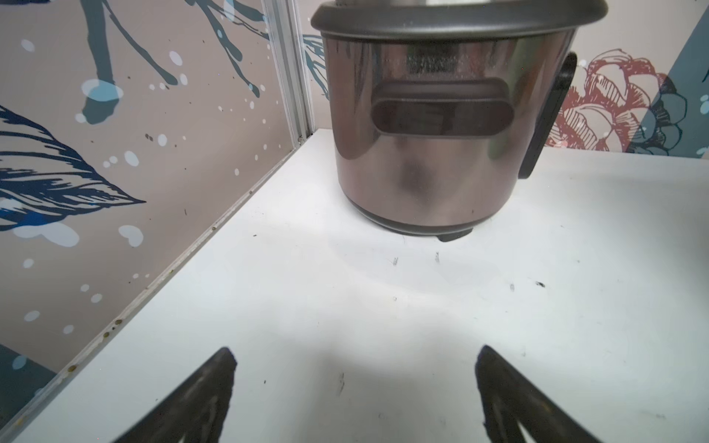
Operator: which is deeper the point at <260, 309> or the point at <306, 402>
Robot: point at <260, 309>
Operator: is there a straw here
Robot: No
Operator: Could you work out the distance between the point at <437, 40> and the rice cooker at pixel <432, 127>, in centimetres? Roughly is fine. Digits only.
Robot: 4
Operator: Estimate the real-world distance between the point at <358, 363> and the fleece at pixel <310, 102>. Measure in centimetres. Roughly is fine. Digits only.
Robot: Fleece not visible
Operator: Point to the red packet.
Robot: Not in this picture
